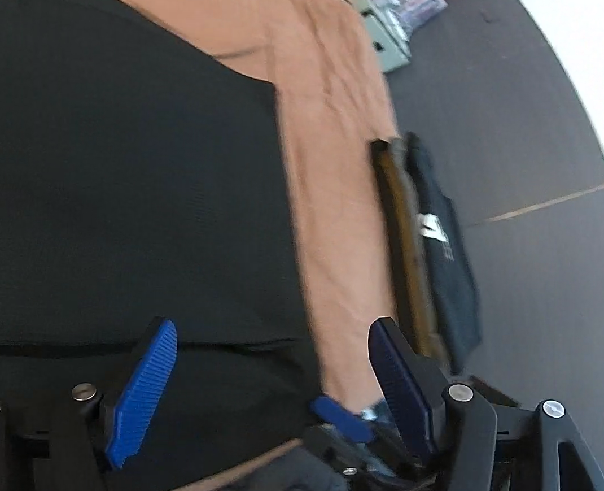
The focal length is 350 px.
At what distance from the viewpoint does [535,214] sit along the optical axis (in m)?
1.121

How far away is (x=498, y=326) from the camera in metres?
1.174

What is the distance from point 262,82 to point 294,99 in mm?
66

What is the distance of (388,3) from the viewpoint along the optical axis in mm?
1191

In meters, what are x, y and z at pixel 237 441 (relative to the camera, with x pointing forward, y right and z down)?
(0.203, -0.040, 0.131)

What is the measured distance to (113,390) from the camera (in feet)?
0.230

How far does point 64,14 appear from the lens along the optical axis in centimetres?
14.7

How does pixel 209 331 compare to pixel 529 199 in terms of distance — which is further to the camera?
pixel 529 199

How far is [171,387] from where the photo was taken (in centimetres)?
17.3

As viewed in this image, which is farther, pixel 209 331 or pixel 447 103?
pixel 447 103

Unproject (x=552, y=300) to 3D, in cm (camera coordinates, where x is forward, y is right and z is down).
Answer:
(105.9, 95.1, 21.6)

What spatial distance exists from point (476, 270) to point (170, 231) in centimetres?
130.0

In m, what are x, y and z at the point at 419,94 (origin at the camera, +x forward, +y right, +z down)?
(1.411, 0.542, -0.671)

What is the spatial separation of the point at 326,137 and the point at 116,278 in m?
0.321

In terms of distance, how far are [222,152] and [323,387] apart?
215 millimetres

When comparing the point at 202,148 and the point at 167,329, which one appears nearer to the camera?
the point at 167,329

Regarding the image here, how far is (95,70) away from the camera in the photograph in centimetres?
16.1

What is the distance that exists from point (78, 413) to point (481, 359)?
1428 millimetres

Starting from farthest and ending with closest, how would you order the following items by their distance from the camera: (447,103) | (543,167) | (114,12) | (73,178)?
(447,103) > (543,167) > (114,12) > (73,178)

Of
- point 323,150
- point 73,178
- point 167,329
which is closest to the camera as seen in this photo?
point 167,329

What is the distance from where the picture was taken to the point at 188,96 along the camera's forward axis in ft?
0.733

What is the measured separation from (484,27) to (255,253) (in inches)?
65.79

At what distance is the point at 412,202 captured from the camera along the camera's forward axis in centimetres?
47.5
